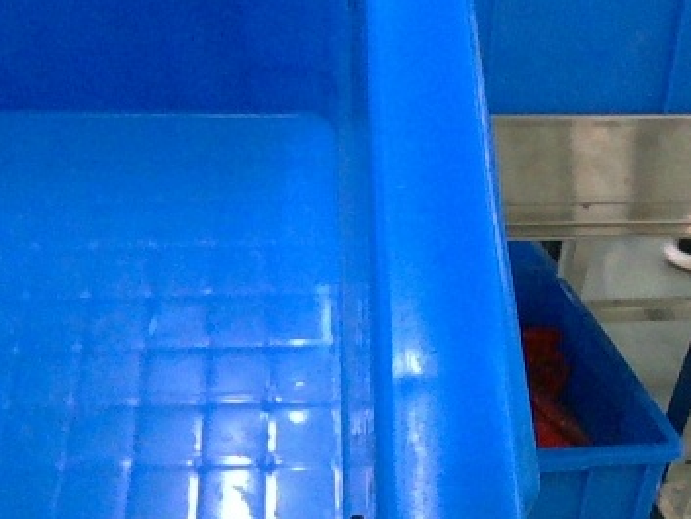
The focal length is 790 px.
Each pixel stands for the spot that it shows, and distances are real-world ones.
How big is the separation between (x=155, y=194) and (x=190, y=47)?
53mm

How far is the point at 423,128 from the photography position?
10.9cm

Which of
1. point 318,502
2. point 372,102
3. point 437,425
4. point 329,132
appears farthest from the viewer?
point 329,132

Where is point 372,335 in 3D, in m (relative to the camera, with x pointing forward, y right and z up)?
(0.094, 0.003, -0.009)

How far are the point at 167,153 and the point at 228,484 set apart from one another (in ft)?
0.425

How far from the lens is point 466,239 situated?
100 mm

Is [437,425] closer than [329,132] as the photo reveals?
Yes

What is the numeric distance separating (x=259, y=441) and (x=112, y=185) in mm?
115

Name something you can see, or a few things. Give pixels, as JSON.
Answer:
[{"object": "metal rack", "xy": [678, 165]}, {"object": "bin", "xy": [588, 418]}]

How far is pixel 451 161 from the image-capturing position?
0.347 feet

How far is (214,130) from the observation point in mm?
308

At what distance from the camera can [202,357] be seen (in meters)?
0.266

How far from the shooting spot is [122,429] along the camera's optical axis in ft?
0.824

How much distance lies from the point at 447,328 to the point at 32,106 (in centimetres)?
26.6

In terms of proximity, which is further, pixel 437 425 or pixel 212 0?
pixel 212 0

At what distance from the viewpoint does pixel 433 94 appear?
11.3 cm

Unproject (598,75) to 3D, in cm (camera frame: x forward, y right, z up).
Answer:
(59.8, 18.6, 13.5)

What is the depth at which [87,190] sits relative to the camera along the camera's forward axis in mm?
297
